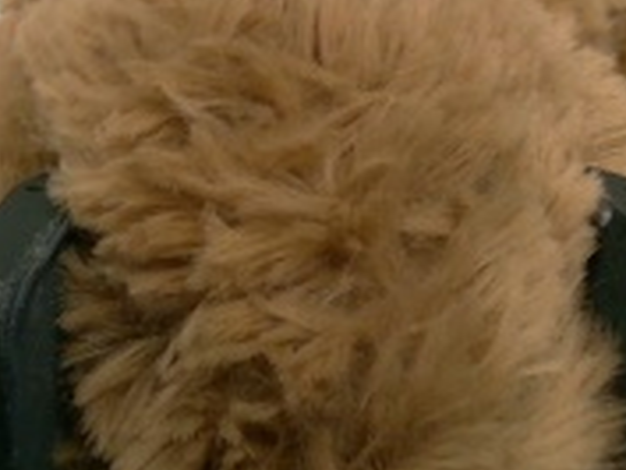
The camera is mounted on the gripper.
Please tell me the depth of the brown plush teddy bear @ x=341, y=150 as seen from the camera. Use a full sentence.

The brown plush teddy bear @ x=341, y=150 appears at a camera distance of 86 millimetres.

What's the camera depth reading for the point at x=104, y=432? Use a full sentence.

Seen from the camera, the point at x=104, y=432 lies at a depth of 83 millimetres.

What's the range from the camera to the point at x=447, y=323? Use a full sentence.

The point at x=447, y=323 appears at a camera distance of 83 millimetres.

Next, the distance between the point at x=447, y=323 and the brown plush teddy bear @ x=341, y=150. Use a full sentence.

As the crow flies, the point at x=447, y=323 to the brown plush teddy bear @ x=341, y=150 is 22 millimetres.

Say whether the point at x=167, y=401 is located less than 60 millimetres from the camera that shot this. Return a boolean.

false

